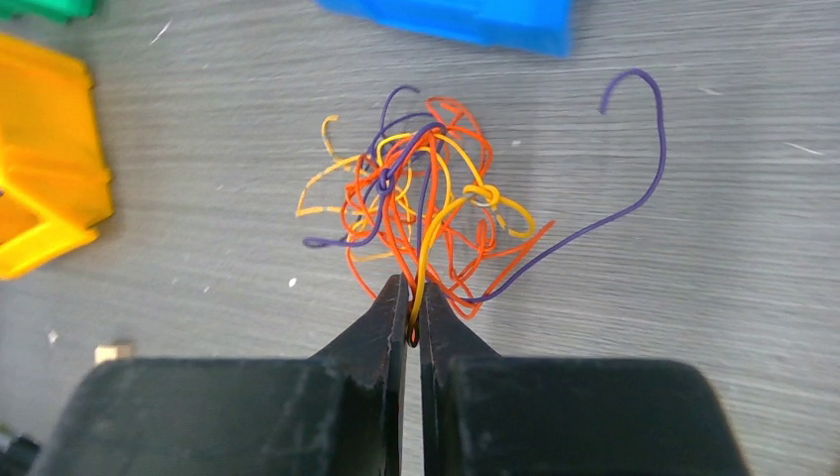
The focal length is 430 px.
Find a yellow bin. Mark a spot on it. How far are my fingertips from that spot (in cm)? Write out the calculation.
Where the fingertips would meet: pixel (413, 288), depth ≈ 14.9 cm
Yellow bin: pixel (53, 173), depth ≈ 32.2 cm
Ahead = object depth − fingertip depth = 32.2 − 14.9 = 17.3 cm
Right of the fingertips ≈ -27.7 cm
Down from the fingertips ≈ -6.7 cm
Distance = √(ahead² + right² + down²) = √(17.3² + (-27.7)² + (-6.7)²) = 33.3 cm
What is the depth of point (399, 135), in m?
0.265
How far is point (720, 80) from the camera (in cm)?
20.7
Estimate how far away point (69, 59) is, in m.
0.367
